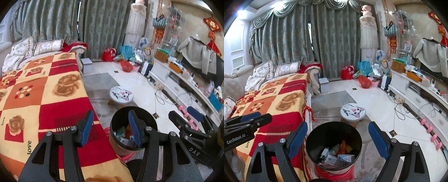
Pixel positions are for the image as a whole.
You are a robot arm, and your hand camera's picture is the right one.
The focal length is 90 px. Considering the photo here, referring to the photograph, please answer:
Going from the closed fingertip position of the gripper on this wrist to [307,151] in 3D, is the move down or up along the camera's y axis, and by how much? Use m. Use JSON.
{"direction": "down", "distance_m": 0.136}

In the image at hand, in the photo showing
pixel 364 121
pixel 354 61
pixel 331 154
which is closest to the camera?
pixel 331 154

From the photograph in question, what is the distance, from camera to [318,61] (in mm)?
1915

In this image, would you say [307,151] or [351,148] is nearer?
[307,151]

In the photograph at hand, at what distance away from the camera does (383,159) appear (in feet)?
1.762

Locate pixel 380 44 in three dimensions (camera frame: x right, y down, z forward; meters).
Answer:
(1.160, -1.449, 1.737)

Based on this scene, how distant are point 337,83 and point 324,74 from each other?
0.496 meters

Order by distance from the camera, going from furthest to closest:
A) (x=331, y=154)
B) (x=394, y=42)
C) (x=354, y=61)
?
(x=354, y=61) > (x=394, y=42) > (x=331, y=154)

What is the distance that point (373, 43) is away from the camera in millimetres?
1654

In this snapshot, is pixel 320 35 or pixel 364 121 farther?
pixel 320 35

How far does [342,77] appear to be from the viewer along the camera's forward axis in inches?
85.42

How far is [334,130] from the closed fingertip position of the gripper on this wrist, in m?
0.259

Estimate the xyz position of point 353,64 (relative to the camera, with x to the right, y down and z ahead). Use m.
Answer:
(0.453, -0.952, 2.216)

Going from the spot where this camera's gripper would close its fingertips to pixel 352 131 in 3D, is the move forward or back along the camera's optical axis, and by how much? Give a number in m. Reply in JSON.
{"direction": "forward", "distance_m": 0.201}

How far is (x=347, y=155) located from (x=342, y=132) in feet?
0.356

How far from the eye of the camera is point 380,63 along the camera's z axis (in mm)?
1610

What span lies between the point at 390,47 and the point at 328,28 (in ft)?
4.956

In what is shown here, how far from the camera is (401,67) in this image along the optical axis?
3.357 ft

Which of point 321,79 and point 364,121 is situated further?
point 321,79

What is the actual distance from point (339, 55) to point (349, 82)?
0.759 m

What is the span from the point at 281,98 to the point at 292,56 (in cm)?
155.9

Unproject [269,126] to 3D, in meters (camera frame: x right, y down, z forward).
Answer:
(-0.321, 0.126, 0.305)

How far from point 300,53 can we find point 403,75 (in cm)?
205.2

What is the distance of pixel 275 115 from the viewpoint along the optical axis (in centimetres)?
37.3

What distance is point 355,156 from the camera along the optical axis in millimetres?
301

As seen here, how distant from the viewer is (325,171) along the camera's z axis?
13.65 inches

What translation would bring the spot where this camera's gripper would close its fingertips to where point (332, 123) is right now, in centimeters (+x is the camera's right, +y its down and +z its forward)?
(-1.8, 6.4, 22.3)
